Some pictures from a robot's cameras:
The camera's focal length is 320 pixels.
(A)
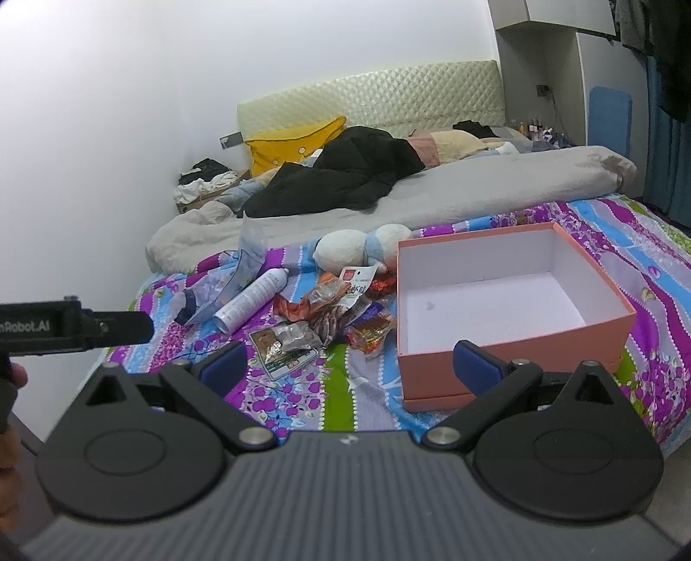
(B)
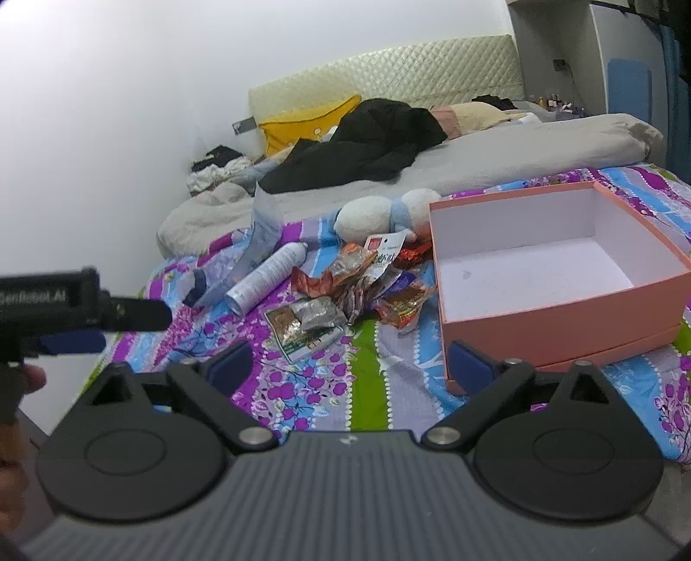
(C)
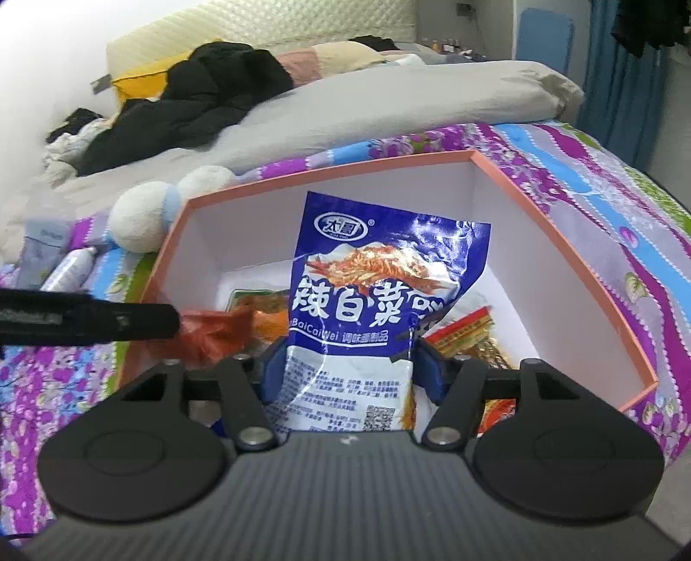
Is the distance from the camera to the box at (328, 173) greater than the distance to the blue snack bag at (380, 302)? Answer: yes
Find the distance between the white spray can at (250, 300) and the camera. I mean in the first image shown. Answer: Roughly 27.3 inches from the viewpoint.
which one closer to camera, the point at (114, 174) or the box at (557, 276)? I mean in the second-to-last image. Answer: The box at (557, 276) sits closer.
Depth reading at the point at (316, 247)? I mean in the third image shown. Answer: 6.5 inches from the camera.
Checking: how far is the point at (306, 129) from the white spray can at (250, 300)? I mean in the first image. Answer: Approximately 60.1 inches.
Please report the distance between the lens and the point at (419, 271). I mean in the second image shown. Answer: Its depth is about 22.2 inches.
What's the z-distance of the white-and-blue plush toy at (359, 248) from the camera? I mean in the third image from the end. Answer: Its depth is about 27.8 inches.
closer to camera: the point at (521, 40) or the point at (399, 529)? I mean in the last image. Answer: The nearer one is the point at (399, 529).
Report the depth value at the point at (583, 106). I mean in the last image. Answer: Looks like 63.1 inches.
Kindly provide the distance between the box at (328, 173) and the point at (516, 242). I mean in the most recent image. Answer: About 8.1 inches.
